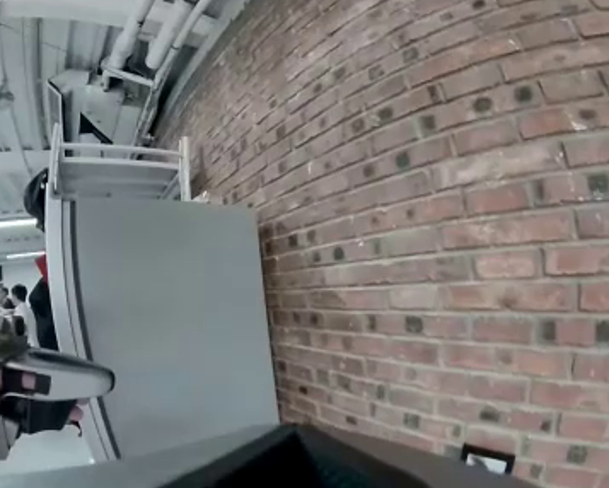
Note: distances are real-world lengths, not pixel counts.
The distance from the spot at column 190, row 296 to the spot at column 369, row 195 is forty-nine centimetres.
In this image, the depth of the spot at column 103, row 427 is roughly thirty-eight centimetres.
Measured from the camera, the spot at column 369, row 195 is sixty centimetres away.
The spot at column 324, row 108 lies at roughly sixty-nine centimetres from the camera.
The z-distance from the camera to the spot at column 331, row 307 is sixty-seven centimetres.
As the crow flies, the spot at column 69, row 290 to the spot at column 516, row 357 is eighty-seven centimetres.
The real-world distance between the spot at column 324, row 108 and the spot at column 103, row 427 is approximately ninety-five centimetres.
